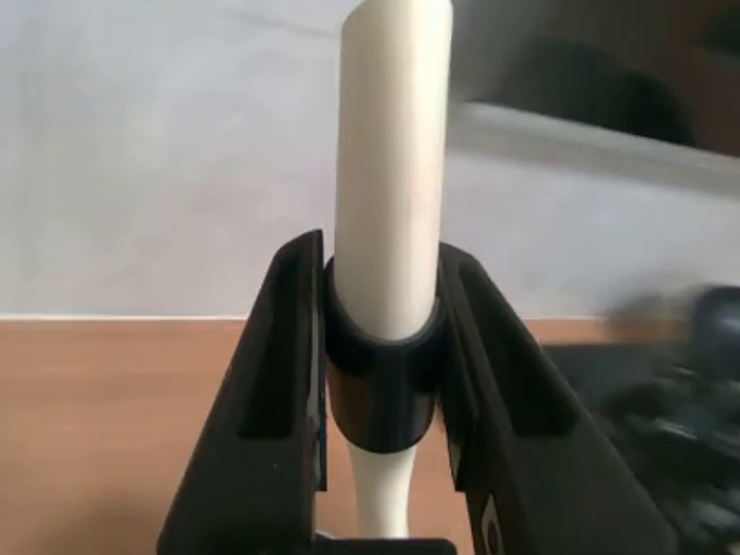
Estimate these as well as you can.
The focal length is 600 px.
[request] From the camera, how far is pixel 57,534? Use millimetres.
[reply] Somewhere near 484 mm.
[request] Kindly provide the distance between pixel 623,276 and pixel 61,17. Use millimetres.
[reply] approx 1026 mm
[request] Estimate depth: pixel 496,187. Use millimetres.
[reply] I'd say 857 mm.
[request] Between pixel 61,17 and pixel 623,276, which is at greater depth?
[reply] Pixel 623,276 is further away.
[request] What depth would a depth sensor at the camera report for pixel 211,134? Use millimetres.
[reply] Looks like 625 mm.
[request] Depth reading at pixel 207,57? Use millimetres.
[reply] Roughly 575 mm.
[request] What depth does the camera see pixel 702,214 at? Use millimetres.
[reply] Somewhere near 1133 mm.
